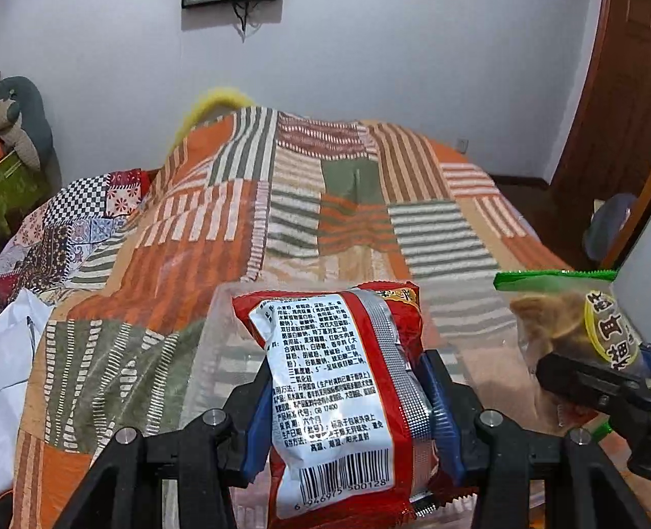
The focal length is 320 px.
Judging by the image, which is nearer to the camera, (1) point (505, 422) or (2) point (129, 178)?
(1) point (505, 422)

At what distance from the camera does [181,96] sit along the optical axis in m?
1.110

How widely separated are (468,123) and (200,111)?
1379 millimetres

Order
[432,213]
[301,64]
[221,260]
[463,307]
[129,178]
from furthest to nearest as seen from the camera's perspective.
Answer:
[301,64] > [129,178] > [432,213] > [221,260] > [463,307]

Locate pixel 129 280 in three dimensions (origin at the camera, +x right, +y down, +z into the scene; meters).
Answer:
(-0.245, 0.017, 0.335)

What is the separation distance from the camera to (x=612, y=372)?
0.077 meters

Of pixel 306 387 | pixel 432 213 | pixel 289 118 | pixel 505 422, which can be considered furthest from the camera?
pixel 289 118

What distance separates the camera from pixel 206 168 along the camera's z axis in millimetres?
464

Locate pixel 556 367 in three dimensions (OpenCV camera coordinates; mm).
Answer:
(97, 43, 101)

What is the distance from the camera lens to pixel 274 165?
1.527ft

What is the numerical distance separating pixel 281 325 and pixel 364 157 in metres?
0.499

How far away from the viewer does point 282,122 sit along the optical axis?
0.571 m

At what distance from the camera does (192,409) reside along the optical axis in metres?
0.134

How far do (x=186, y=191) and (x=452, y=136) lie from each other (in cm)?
155.1

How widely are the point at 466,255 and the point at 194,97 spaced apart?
1.277 metres

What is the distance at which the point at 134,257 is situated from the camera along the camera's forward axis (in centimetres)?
36.1

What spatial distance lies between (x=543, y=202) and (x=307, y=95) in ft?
5.395

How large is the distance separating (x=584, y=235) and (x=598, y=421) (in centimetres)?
179.3

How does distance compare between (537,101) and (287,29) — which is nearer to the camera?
(287,29)

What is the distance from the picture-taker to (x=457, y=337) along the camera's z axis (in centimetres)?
26.5

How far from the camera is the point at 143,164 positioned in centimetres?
126.1

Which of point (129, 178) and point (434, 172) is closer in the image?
point (434, 172)

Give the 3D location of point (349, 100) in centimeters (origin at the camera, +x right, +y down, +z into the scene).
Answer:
(9.5, -76.0, 131.6)
